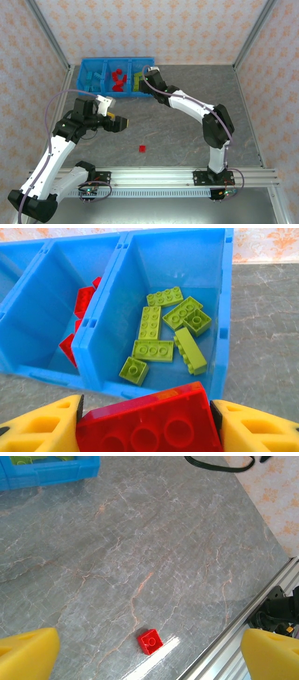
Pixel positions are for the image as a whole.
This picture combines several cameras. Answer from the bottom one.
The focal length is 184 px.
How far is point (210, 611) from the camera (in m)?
0.416
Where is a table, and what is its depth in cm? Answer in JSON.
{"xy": [163, 549], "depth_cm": 41.3}
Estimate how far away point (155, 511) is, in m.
0.440
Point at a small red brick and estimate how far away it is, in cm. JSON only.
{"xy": [150, 641], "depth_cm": 31.8}
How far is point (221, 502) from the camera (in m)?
0.576
